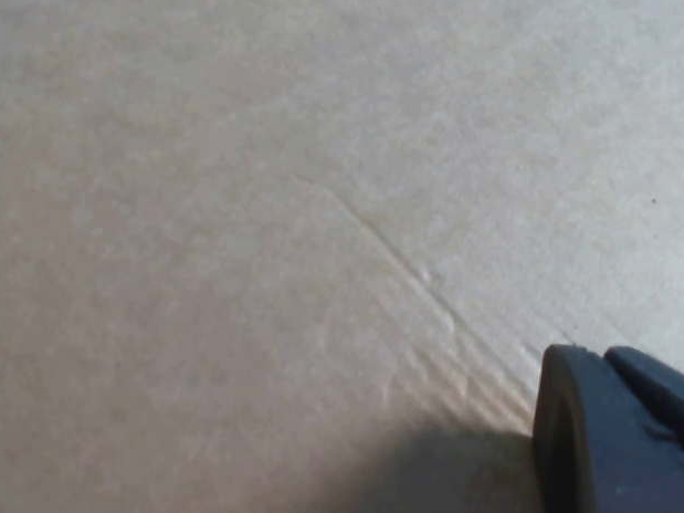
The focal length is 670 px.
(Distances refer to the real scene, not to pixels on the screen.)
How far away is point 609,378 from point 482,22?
0.100 m

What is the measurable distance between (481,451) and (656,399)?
1.24 inches

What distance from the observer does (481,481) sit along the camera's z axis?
115mm

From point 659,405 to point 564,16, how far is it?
115 millimetres

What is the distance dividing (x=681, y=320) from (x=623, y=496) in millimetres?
71

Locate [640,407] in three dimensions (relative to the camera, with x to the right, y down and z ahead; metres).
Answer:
(0.042, 0.021, 0.096)

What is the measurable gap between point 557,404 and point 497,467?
18 millimetres

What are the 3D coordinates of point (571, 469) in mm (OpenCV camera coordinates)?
(33, 31, 97)

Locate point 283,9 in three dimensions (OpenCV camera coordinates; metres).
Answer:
(-0.014, -0.058, 0.159)

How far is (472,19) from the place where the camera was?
0.551 feet

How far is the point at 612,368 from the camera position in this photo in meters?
0.110

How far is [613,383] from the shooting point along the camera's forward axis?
0.339ft

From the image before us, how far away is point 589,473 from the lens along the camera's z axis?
0.078 metres

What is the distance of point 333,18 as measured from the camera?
6.30 inches

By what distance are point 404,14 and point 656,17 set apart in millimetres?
71

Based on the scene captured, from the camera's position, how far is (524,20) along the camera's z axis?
17.1cm

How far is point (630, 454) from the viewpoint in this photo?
8.4 centimetres

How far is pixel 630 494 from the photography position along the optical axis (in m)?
0.073
